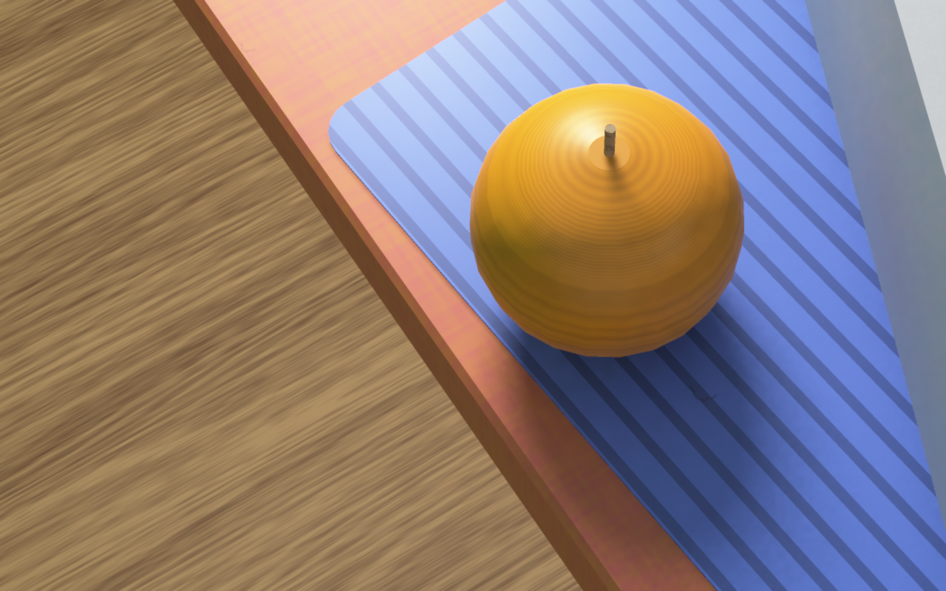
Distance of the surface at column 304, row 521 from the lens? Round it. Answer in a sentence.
It's about 132 cm away.
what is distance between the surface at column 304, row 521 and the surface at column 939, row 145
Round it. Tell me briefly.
Roughly 95 cm in a straight line.
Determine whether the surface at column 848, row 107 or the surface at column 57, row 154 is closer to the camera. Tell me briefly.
Going with the surface at column 848, row 107.
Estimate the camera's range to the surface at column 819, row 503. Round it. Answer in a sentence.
I'd say 46 cm.
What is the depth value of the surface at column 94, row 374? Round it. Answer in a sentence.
It's about 138 cm away.
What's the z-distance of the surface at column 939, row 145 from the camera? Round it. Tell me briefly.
Maybe 42 cm.
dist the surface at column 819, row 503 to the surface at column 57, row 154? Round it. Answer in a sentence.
My estimate is 110 cm.
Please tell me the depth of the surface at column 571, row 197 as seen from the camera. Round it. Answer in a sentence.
The camera is 44 cm from the surface at column 571, row 197.
